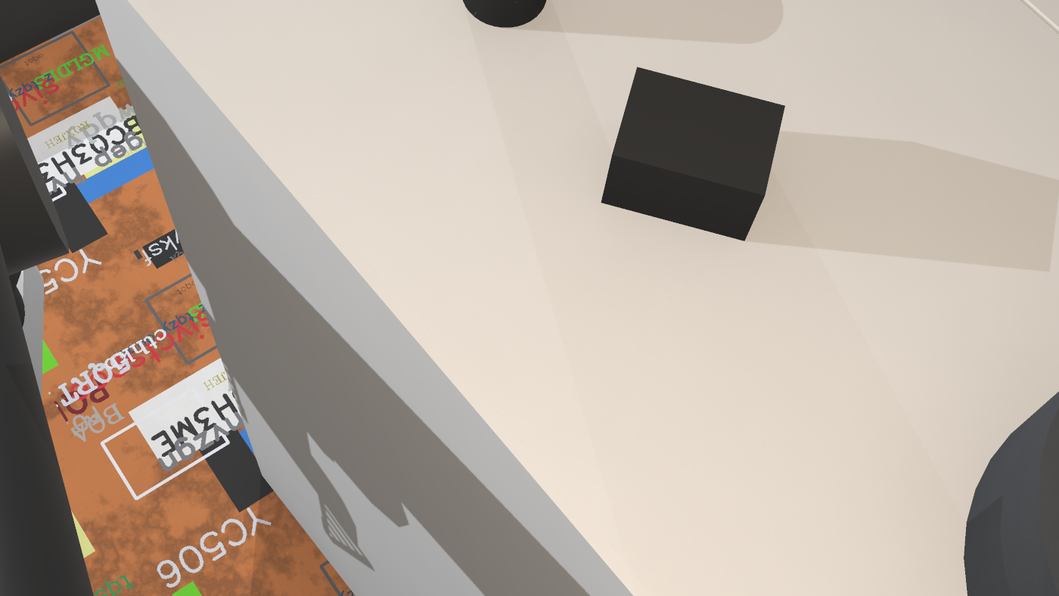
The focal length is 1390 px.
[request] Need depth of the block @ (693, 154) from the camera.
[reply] 37.1 cm.
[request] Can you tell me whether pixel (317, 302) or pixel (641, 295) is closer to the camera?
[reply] Pixel (641, 295).
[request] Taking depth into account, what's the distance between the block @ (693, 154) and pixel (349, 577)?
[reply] 52.9 cm.
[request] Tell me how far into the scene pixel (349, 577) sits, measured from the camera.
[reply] 83.4 cm.
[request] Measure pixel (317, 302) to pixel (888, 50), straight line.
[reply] 19.4 cm.
